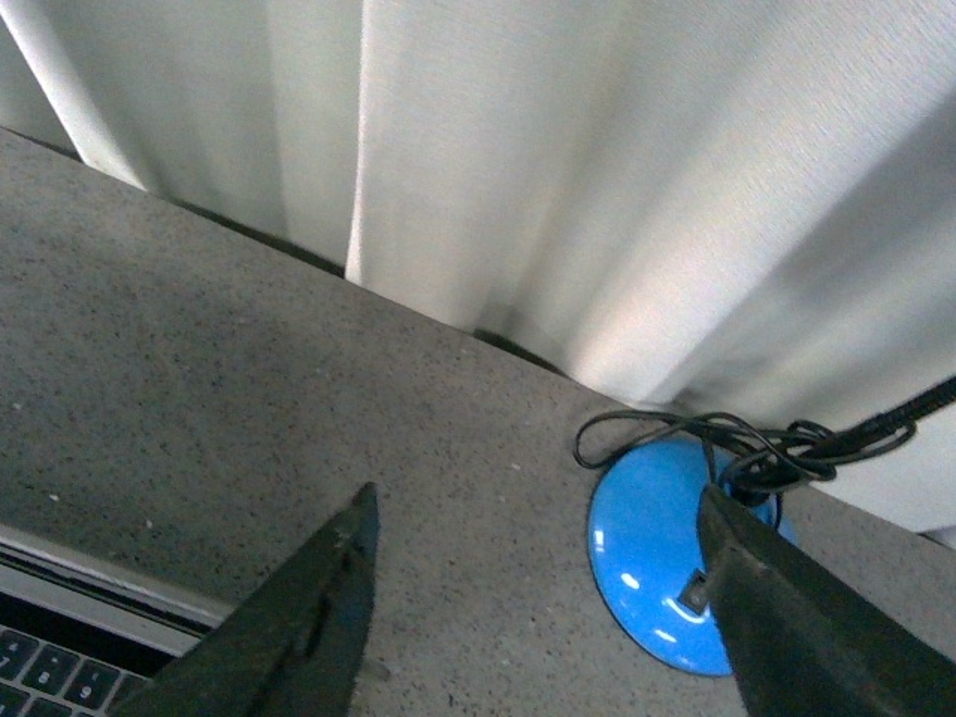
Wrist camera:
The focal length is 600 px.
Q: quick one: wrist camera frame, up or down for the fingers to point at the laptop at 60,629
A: down
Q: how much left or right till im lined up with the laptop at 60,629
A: left by 19.7 cm
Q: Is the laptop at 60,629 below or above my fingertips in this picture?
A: below
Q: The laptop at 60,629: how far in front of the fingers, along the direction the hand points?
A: 9.4 cm
